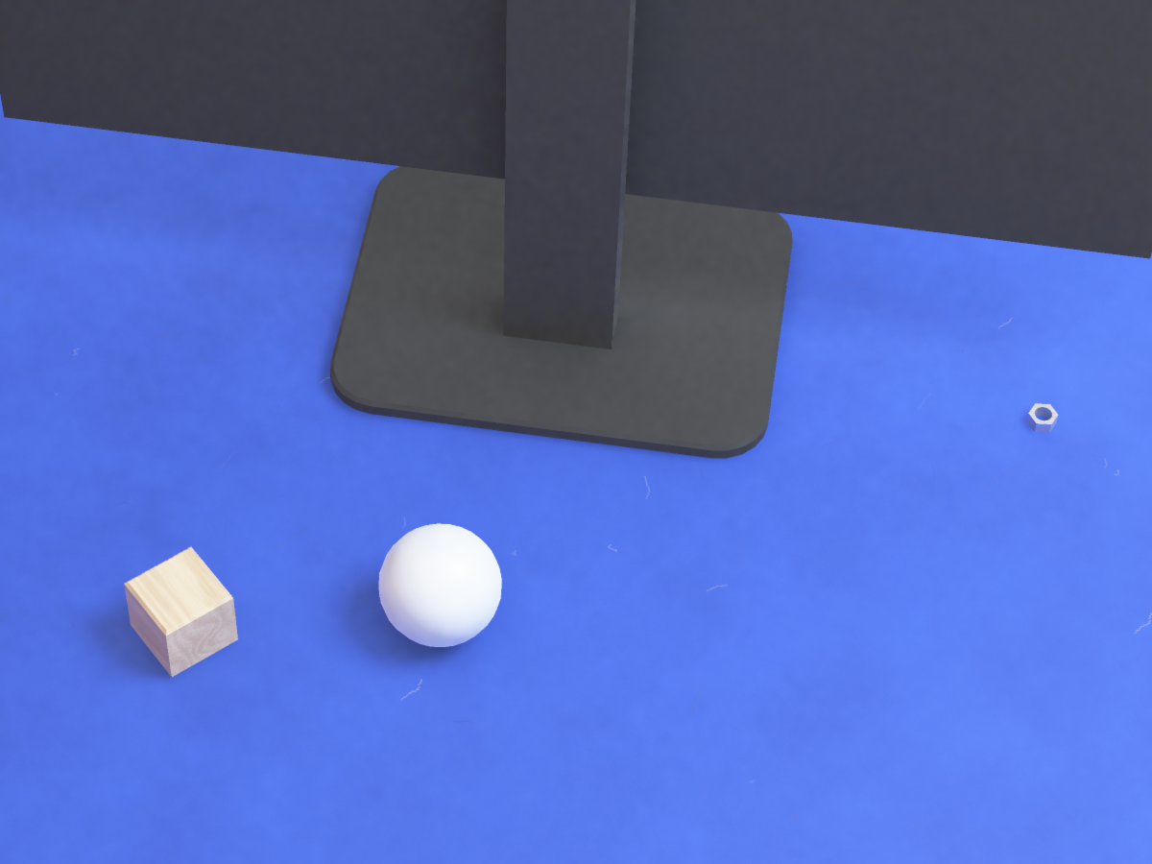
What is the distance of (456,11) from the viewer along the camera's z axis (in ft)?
4.415

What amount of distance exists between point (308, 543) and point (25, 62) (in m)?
0.269

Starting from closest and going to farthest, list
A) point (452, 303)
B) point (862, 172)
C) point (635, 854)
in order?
point (635, 854)
point (862, 172)
point (452, 303)

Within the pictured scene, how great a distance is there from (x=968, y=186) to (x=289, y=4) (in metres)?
0.329

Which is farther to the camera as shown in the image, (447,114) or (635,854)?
(447,114)

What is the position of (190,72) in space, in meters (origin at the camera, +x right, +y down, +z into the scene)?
(-0.184, -0.172, 1.402)

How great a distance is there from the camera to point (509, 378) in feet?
4.786

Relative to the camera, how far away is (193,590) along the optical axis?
1341 mm

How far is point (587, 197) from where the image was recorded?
139.0 centimetres

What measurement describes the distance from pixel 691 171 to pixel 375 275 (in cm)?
19.0

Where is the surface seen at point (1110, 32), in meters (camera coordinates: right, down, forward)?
(0.236, -0.177, 1.298)

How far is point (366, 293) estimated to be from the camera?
4.895 ft

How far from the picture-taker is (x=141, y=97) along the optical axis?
1420 mm

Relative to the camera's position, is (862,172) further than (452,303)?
No

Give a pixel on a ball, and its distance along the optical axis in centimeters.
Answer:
(440,585), 132.7 centimeters

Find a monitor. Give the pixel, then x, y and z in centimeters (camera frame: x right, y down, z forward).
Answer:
(606, 128), at (1.4, -14.0, 135.2)

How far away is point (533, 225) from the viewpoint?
1410 mm

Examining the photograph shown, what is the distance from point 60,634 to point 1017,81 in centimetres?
50.8

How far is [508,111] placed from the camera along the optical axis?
1.354 metres
